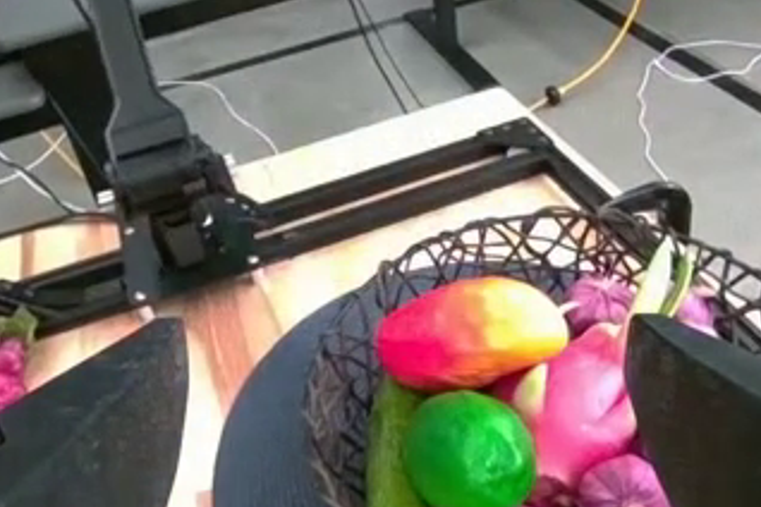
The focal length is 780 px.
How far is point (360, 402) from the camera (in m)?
0.510
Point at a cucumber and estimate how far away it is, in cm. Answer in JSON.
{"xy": [396, 484], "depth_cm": 43.0}
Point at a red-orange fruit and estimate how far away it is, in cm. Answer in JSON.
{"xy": [472, 331], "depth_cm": 44.4}
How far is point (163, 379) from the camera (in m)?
0.092
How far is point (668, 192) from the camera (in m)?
0.674
